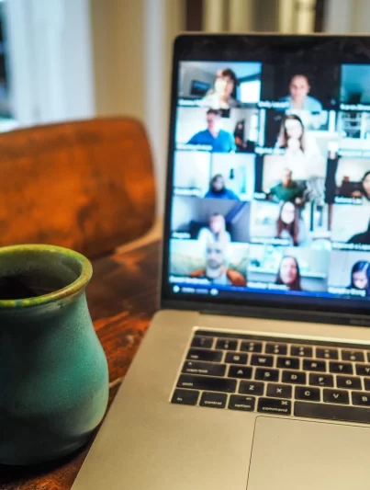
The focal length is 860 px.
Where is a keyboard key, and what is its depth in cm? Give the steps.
Location: (207, 383)
Endpoints: (178, 381), (235, 386)
Size in the image = sqrt((235 - 178)**2 + (386 - 381)**2) = 57 px
Physical size ~ 4.1 cm
Distance from the camera = focal length * physical size / size in the image = 860 * 4.1 / 57 = 61.9 cm
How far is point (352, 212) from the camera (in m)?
0.690
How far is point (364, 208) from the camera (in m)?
0.688
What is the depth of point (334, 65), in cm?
67.9
